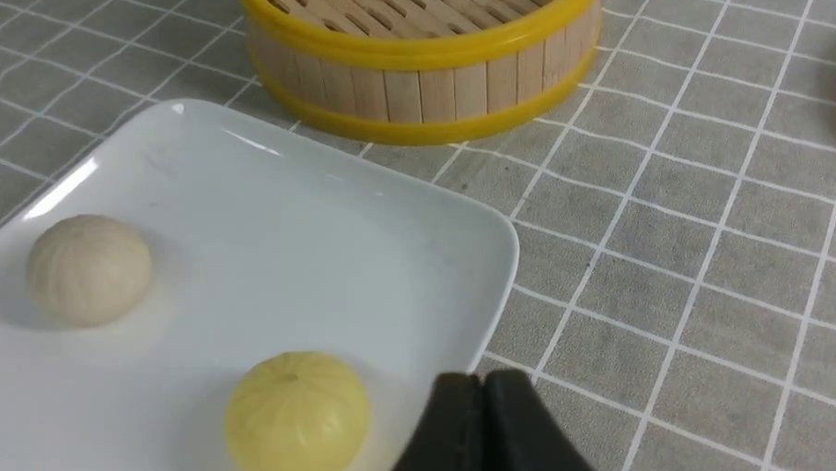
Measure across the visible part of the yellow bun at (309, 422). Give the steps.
Actual span ~ 5.4 cm
Opposite edges: (223, 422), (368, 422)
Apparent span = 368 - 223 = 145 px
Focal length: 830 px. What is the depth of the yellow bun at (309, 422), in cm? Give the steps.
Distance = focal length * actual span / apparent span = 830 * 5.4 / 145 = 30.9 cm
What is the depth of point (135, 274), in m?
0.374
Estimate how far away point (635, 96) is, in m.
0.459
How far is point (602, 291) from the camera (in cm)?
37.0
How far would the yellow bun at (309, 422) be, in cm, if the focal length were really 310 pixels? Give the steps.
Distance = focal length * actual span / apparent span = 310 * 5.4 / 145 = 11.5 cm
